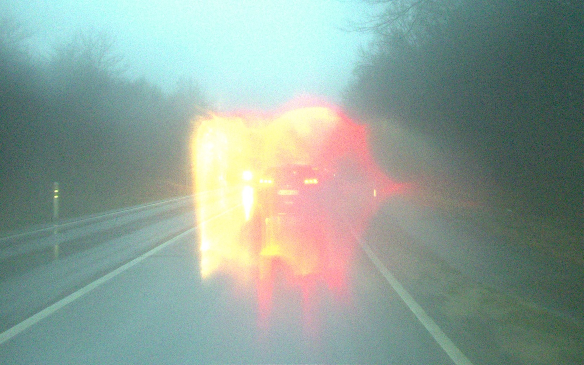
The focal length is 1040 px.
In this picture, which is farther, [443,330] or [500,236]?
[500,236]

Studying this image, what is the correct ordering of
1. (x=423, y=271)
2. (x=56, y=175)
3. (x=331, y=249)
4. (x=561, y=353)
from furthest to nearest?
(x=56, y=175), (x=331, y=249), (x=423, y=271), (x=561, y=353)

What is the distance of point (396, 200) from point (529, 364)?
69.2 feet

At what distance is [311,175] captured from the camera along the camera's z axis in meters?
24.7

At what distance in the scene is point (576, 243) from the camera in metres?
20.3

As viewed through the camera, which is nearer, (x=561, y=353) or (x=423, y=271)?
(x=561, y=353)

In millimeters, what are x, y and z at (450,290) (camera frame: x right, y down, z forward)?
(2020, 1400, 13113)

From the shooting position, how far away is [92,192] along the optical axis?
30.3 metres

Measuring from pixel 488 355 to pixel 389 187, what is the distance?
853 inches

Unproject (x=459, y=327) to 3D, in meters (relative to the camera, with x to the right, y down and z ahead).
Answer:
(1.59, 1.39, 9.78)

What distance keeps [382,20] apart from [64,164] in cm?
1051

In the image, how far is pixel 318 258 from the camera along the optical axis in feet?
80.8

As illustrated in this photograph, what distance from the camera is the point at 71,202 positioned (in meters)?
30.4

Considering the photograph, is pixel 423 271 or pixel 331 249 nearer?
pixel 423 271

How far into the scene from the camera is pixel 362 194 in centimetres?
2969

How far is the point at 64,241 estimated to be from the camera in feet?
98.8

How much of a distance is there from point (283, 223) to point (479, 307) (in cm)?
1343

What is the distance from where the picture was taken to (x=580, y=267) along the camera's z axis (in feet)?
53.2

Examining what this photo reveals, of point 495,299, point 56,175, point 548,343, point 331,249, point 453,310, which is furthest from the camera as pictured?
point 56,175

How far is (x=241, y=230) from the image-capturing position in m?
24.6

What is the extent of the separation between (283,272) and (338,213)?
1.91m

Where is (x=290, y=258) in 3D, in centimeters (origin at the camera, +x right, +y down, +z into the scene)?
(1, 186, 2460)

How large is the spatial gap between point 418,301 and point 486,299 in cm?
77
